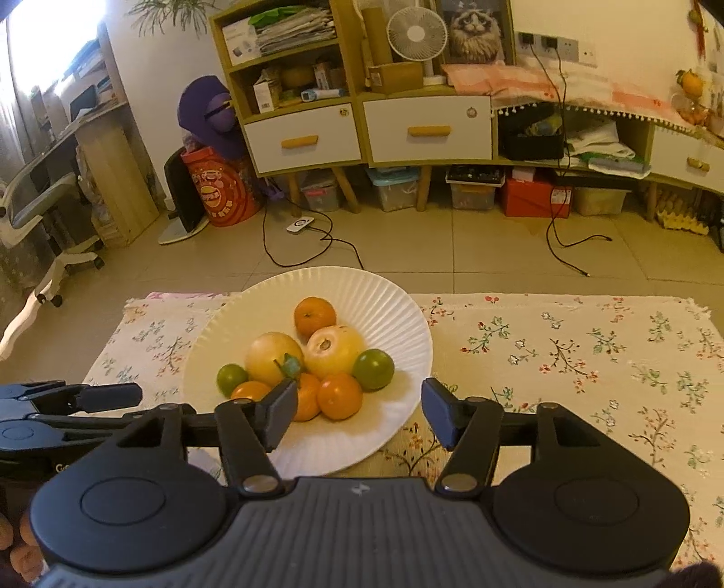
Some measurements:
Left/right direction to push the orange fruit at x=340, y=392 to the floral cloth at x=637, y=366: right.
The green tomato at x=373, y=370, as compared with the floral cloth at x=637, y=366, is found further to the left in the image.
The floral cloth at x=637, y=366 is placed, relative to the white ribbed plate at x=368, y=303, to the right in this shot.
In this shot, the vertical image direction of the white ribbed plate at x=368, y=303 with respect to the orange fruit at x=340, y=392 is up.
